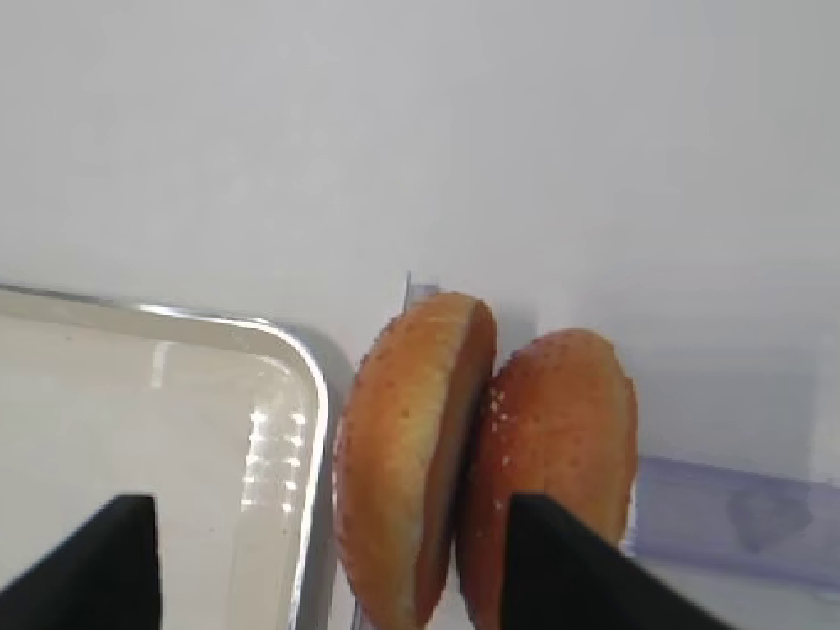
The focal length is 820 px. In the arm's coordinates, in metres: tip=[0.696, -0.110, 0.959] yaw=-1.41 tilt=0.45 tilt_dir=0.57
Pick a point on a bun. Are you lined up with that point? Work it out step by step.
Bun: at (420, 383)
Spot straight below the gripper: (380, 500)
Gap right in the picture ≈ 0.008 m
Gap up in the picture ≈ 0.027 m
Picture right, in the arm's axes = (cos(yaw), sin(yaw)) = (cos(-1.41), sin(-1.41)) = (0.160, -0.987)
Picture up, in the arm's axes = (-sin(yaw), cos(yaw)) = (0.987, 0.160)
Move = gap right * picture right + gap up * picture up = 0.008 * (0.160, -0.987) + 0.027 * (0.987, 0.160) = (0.028, -0.004) m
New position = tip + move = (0.696, -0.110) + (0.028, -0.004) = (0.724, -0.114) m
Distance to move = sqrt(0.028^2 + (-0.004)^2) = 0.028 m
Lined up (within 0.02 m)? 0.028 >= 0.02, so no
